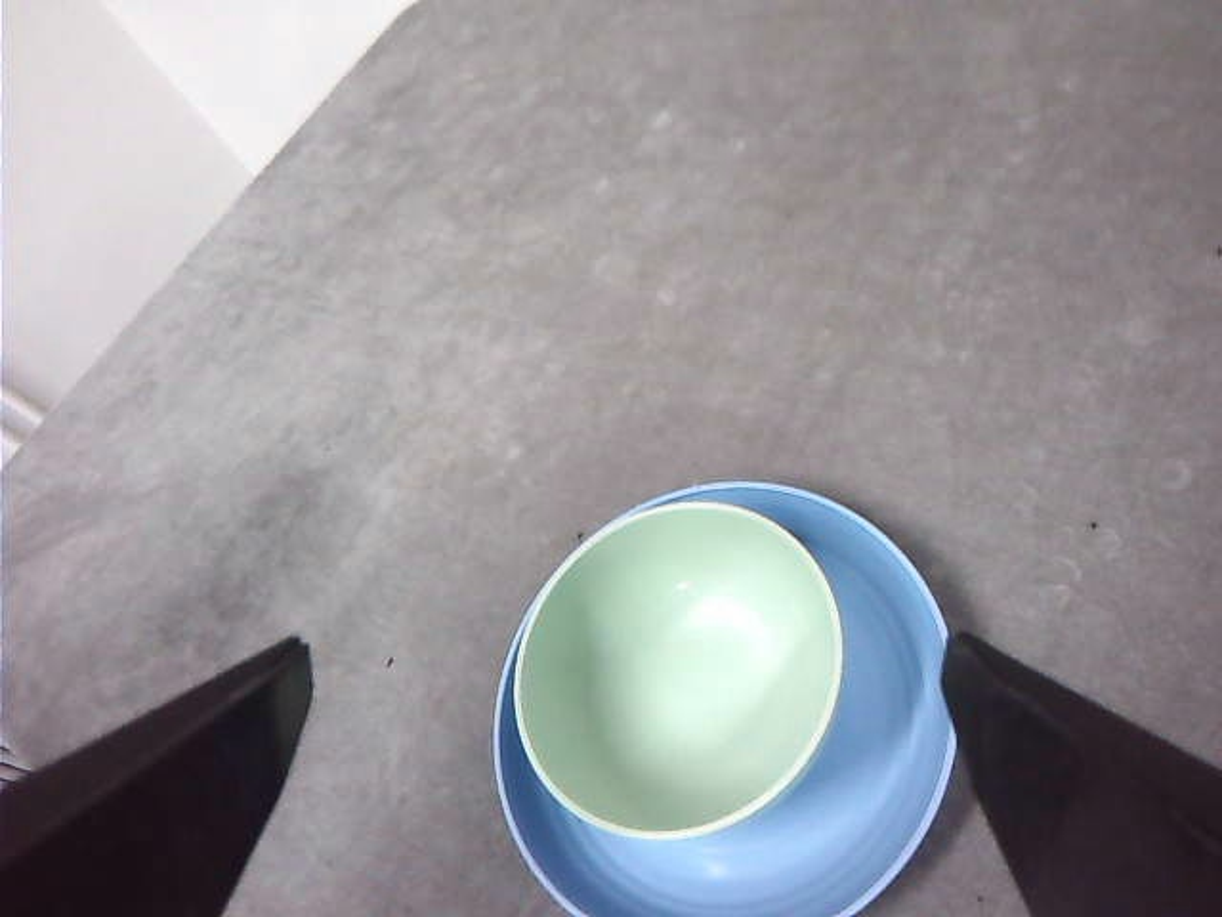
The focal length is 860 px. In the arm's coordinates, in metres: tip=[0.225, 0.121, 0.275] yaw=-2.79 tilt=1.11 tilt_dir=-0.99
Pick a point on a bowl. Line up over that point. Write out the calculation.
Bowl: pixel (678, 665)
Where the gripper would land: below the image
Offset right in the image: about -0.080 m
Offset up in the image: about 0.123 m
Image right, in the arm's axes = (cos(yaw), sin(yaw)) = (cos(-2.79), sin(-2.79)) = (-0.939, -0.344)
Image up, in the arm's axes = (-sin(yaw), cos(yaw)) = (0.344, -0.939)
Move = offset right * image right + offset up * image up = -0.080 * (-0.939, -0.344) + 0.123 * (0.344, -0.939) = (0.117, -0.088) m
Goal = tip + move = (0.225, 0.121) + (0.117, -0.088) = (0.342, 0.033) m
Distance to move = sqrt(0.117^2 + (-0.088)^2) = 0.146 m
Lined up already (within 0.02 m)? 0.146 >= 0.02, so no
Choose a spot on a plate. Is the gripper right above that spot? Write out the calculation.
Plate: pixel (896, 669)
Where the gripper would land: below the image
Offset right in the image: about 0.013 m
Offset up in the image: about 0.106 m
Image right, in the arm's axes = (cos(yaw), sin(yaw)) = (cos(-2.79), sin(-2.79)) = (-0.939, -0.344)
Image up, in the arm's axes = (-sin(yaw), cos(yaw)) = (0.344, -0.939)
Move = offset right * image right + offset up * image up = 0.013 * (-0.939, -0.344) + 0.106 * (0.344, -0.939) = (0.024, -0.104) m
Goal = tip + move = (0.225, 0.121) + (0.024, -0.104) = (0.249, 0.017) m
Distance to move = sqrt(0.024^2 + (-0.104)^2) = 0.107 m
Lined up (within 0.02 m)? 0.107 >= 0.02, so no
